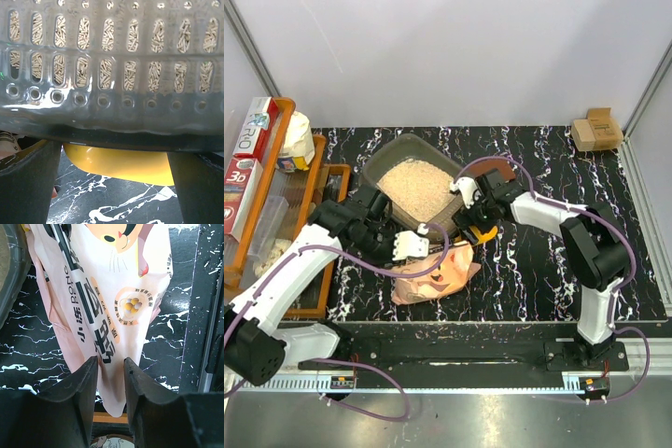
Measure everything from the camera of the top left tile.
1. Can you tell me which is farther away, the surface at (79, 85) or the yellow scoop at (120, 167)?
the yellow scoop at (120, 167)
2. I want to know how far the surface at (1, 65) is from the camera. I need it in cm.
8.0 cm
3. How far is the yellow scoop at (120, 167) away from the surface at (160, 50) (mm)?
92 mm
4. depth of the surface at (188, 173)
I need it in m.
0.101 m
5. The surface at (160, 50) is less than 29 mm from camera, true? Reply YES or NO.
NO
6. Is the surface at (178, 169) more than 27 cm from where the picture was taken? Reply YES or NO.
NO
